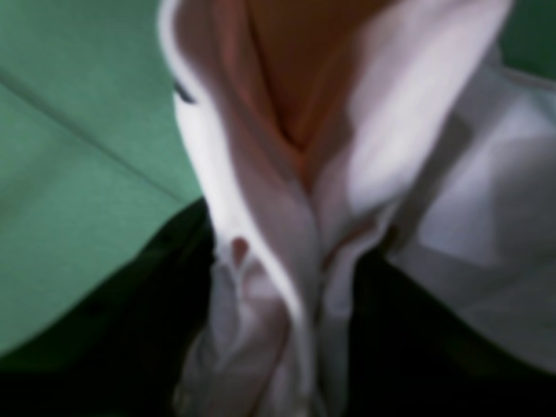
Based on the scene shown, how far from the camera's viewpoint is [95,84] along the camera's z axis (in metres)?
0.158

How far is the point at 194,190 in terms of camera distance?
161mm

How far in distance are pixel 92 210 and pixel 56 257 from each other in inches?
1.73

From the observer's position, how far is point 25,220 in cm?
18.5

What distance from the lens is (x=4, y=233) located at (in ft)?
0.623

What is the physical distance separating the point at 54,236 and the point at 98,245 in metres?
0.032

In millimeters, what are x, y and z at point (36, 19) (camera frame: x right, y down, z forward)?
(-125, -98, 155)

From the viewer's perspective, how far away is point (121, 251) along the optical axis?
177 mm

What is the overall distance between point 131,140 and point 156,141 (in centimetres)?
1.5

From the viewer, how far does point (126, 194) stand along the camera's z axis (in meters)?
0.170

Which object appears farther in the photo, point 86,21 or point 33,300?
point 33,300

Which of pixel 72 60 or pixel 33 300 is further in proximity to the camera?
pixel 33 300

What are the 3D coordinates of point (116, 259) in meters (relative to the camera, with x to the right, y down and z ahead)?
(-0.095, 0.030, 0.179)

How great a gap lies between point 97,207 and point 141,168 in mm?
39

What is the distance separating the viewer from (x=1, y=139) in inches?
6.87

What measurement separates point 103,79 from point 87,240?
92 mm

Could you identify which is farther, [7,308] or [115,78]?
[7,308]

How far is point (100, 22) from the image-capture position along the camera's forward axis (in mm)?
151

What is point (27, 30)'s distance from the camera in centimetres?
15.7

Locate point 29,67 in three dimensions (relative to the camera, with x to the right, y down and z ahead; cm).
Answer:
(-13.4, -7.6, 16.2)

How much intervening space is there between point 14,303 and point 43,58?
0.160 meters
